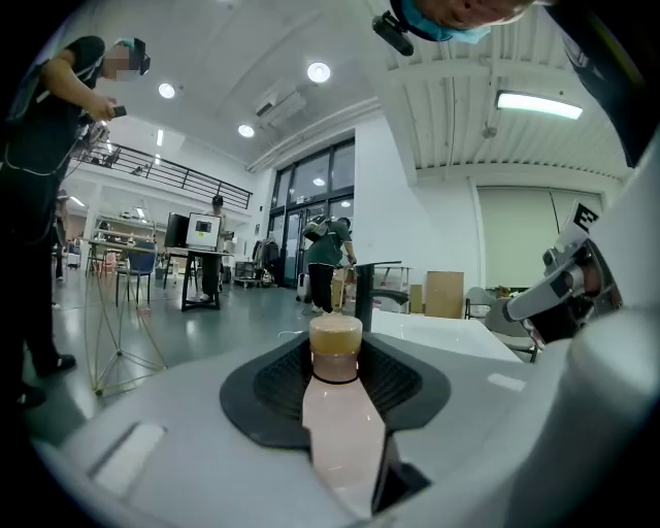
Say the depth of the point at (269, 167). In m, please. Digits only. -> 5.13
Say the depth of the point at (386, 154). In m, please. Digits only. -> 2.83
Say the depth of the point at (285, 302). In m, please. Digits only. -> 2.64
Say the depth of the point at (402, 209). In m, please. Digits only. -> 2.62
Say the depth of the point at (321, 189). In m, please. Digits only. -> 4.11
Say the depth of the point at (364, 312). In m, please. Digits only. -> 0.32
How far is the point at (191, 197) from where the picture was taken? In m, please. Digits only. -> 3.68
